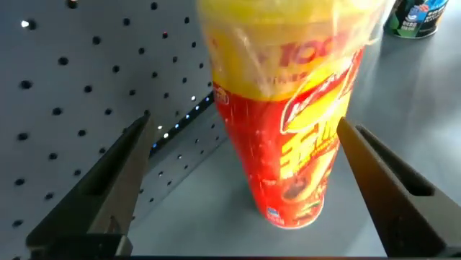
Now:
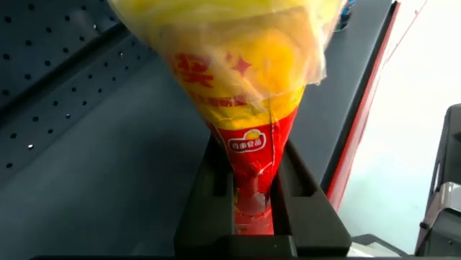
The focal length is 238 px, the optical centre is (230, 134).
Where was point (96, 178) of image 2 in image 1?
[228, 230]
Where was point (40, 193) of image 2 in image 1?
[173, 236]
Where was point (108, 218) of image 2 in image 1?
out of view
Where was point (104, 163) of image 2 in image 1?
[235, 214]
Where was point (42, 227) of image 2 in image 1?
out of view
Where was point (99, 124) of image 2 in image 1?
[227, 166]
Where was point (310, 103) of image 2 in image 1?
out of view
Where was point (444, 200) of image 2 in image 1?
out of view
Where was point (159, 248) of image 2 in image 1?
out of view
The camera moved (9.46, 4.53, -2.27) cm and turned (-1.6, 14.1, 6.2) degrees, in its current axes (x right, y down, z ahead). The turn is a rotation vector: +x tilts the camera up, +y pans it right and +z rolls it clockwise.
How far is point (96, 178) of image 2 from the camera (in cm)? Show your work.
In image 1: (228, 230)
Lens distortion: small
Corrected for the turn = (228, 230) rotated by (1.6, -14.1, -6.2) degrees = (179, 228)
Parallax in x = 179 - 96 = 83 px
Pixels from centre = 179 - 230 = -51 px
Depth = (focal length * move right - pixels from centre * move ahead) / parallax = (238 * 9.46 - (-51) * (-2.27)) / 83 = (2251.48 - 115.77) / 83 = 2135.71 / 83 = 25.7 cm
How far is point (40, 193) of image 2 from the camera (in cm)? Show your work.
In image 1: (173, 236)
Lens distortion: small
Corrected for the turn = (173, 236) rotated by (1.6, -14.1, -6.2) degrees = (120, 246)
Parallax in x = 120 - 40 = 80 px
Pixels from centre = 120 - 230 = -110 px
Depth = (focal length * move right - pixels from centre * move ahead) / parallax = (238 * 9.46 - (-110) * (-2.27)) / 80 = (2251.48 - 249.7) / 80 = 2001.78 / 80 = 25.0 cm
